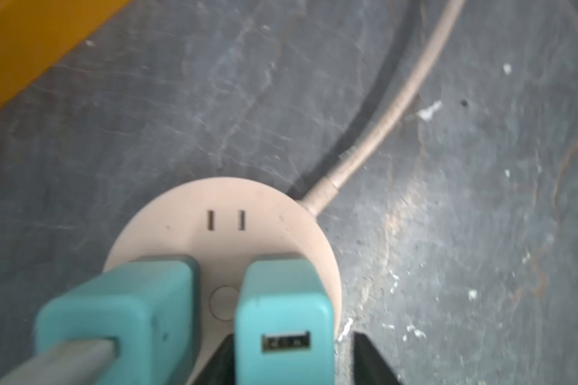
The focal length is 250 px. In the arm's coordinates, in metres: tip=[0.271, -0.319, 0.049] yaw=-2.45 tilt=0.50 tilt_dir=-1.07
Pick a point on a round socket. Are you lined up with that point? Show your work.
Round socket: at (227, 205)
Where the gripper would land: (295, 346)
Offset right in the image: about -0.026 m
Offset up in the image: about 0.049 m
Image right, in the arm's axes = (cos(yaw), sin(yaw)) = (cos(-2.45), sin(-2.45)) = (-0.770, -0.638)
Image up, in the arm's axes = (-sin(yaw), cos(yaw)) = (0.638, -0.770)
Move = offset right * image right + offset up * image up = -0.026 * (-0.770, -0.638) + 0.049 * (0.638, -0.770) = (0.051, -0.021) m
New position = tip + move = (0.271, -0.319) + (0.051, -0.021) = (0.322, -0.340) m
Length of the move = sqrt(0.051^2 + (-0.021)^2) = 0.055 m
Lined up (within 0.02 m)? 0.055 >= 0.02, so no
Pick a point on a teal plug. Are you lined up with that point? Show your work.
Teal plug: at (282, 307)
Where the gripper would land: (295, 346)
Offset right in the image: about -0.006 m
Offset up in the image: about 0.024 m
Image right, in the arm's axes = (cos(yaw), sin(yaw)) = (cos(-2.45), sin(-2.45)) = (-0.770, -0.638)
Image up, in the arm's axes = (-sin(yaw), cos(yaw)) = (0.638, -0.770)
Move = offset right * image right + offset up * image up = -0.006 * (-0.770, -0.638) + 0.024 * (0.638, -0.770) = (0.020, -0.015) m
New position = tip + move = (0.271, -0.319) + (0.020, -0.015) = (0.291, -0.334) m
Length of the move = sqrt(0.020^2 + (-0.015)^2) = 0.025 m
Lined up (within 0.02 m)? 0.025 >= 0.02, so no
